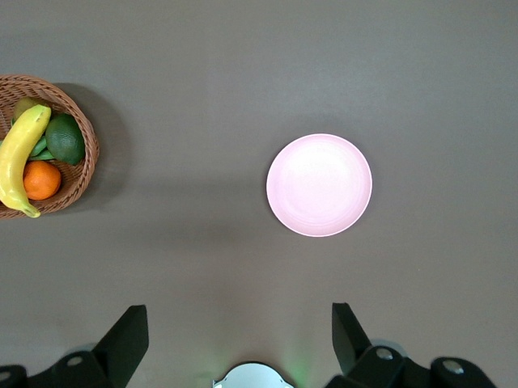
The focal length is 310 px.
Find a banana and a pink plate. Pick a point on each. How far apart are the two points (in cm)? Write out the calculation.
Banana: at (27, 129), depth: about 52.3 cm
Pink plate: at (319, 182), depth: about 60.4 cm
Difference across the image: about 51.2 cm
Depth difference = 60.4 - 52.3 = 8.1 cm
Total distance = sqrt(difference across the image^2 + depth difference^2) = sqrt(51.2^2 + 8.1^2) = 51.8 cm
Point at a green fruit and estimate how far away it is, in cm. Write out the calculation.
Location: (65, 141)
Opposite edges: (53, 118), (76, 163)
Apparent size = sqrt((76 - 53)^2 + (163 - 118)^2) = 51 px
True size: about 8.5 cm
Distance = focal length * true size / apparent size = 310 * 8.5 / 51 = 51.7 cm
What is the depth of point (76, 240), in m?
0.65
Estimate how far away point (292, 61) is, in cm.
56.6
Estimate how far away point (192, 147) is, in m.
0.60
